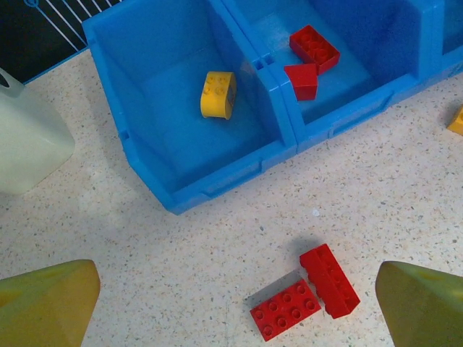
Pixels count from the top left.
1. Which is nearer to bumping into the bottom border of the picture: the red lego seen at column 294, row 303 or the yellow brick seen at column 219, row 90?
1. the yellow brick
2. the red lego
2.
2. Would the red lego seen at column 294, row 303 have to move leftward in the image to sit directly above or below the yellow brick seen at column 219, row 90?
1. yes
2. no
1.
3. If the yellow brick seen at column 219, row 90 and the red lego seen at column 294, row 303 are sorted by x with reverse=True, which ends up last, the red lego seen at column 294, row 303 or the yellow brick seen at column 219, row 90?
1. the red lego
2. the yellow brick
2.
